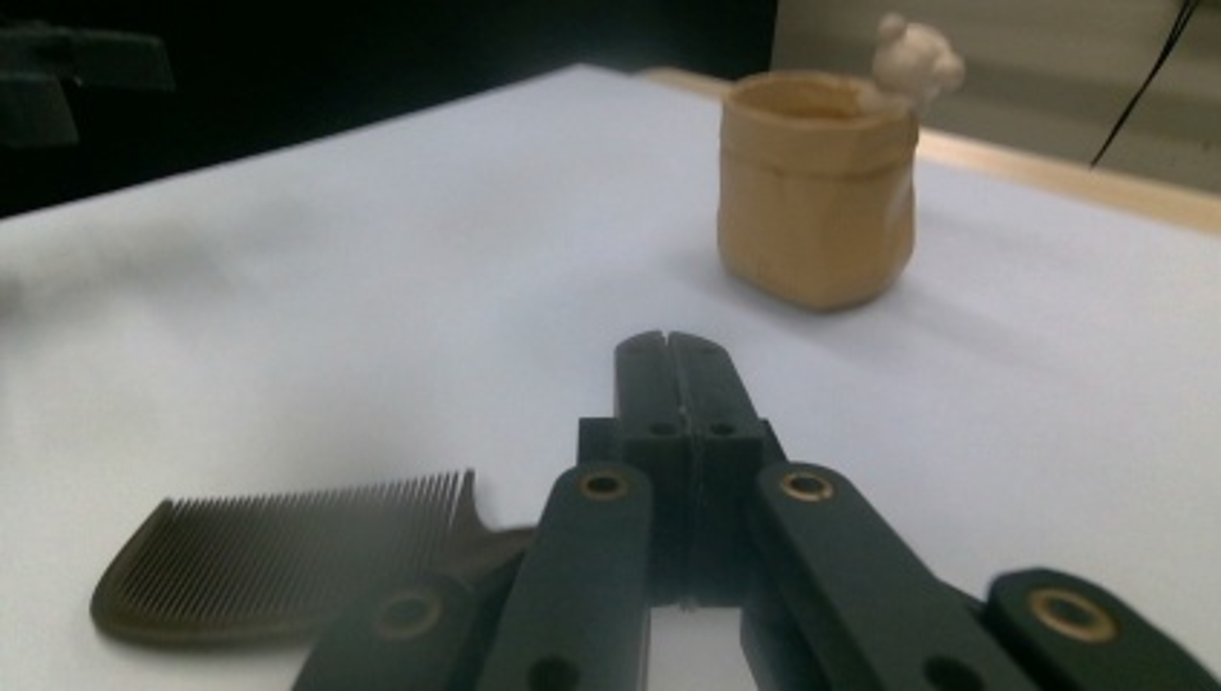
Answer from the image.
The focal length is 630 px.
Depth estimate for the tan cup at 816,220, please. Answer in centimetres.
The camera is 23.7 centimetres from the tan cup at 816,220.

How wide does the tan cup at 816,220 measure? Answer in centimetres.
Something like 7.4 centimetres.

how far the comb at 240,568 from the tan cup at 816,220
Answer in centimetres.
Approximately 22.5 centimetres.

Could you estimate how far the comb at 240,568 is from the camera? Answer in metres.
Somewhere near 0.180 metres.

